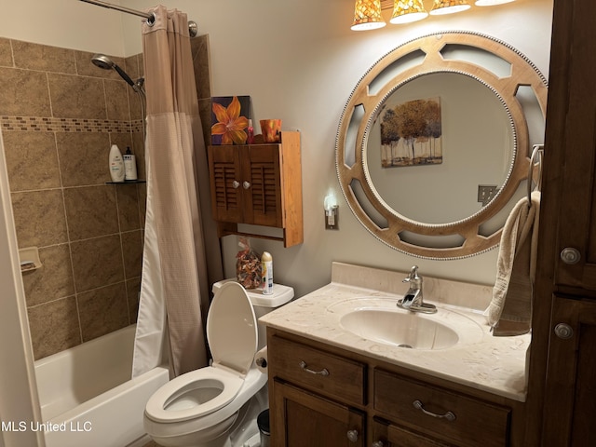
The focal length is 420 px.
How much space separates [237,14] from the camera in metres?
2.14

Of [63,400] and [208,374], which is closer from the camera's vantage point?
[208,374]

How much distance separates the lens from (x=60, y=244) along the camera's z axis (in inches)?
99.3

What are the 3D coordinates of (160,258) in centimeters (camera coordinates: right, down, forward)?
(-72, 18, 222)

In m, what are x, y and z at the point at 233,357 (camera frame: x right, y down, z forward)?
(-0.31, 0.65, 2.06)

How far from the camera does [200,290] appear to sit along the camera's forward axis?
92.7 inches

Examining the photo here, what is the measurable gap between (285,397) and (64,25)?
239 cm

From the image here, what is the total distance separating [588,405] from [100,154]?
271 cm

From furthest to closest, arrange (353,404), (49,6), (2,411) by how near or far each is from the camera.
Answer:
(49,6), (353,404), (2,411)

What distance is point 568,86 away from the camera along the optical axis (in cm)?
91

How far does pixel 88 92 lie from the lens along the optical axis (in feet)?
8.55

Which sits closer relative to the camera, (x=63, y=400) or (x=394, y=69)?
(x=394, y=69)

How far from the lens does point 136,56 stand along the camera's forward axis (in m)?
2.70

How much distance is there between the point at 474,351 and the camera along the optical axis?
1300 mm

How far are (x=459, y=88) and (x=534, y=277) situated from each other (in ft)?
2.62

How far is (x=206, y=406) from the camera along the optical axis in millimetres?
1788

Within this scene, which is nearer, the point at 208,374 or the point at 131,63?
the point at 208,374

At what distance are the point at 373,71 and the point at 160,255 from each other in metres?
1.38

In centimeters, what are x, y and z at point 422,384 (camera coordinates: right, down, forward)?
(36, 47, 124)

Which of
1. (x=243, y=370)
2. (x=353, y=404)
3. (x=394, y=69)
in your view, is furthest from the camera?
(x=243, y=370)

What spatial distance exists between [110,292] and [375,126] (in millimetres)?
2056

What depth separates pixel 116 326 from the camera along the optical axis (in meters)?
2.86

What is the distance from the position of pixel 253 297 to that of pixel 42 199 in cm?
140
